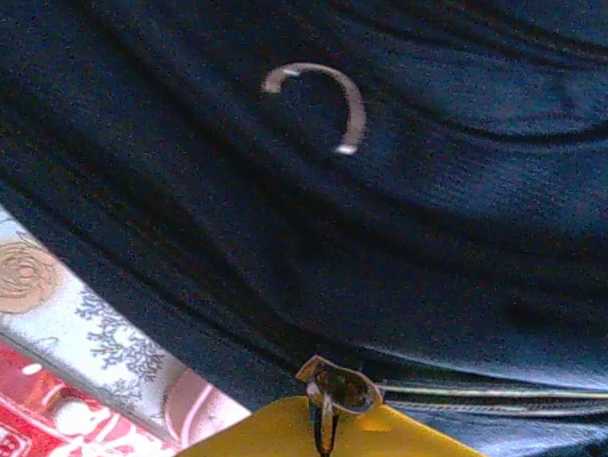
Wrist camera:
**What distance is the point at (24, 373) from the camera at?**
18.7 cm

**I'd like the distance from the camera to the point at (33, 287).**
19.0 cm

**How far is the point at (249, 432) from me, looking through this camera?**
7.7 cm

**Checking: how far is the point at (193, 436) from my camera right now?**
22.1 cm

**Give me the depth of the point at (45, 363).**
19.5 cm

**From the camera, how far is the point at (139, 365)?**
21.6 cm

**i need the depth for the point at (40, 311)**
19.3 cm

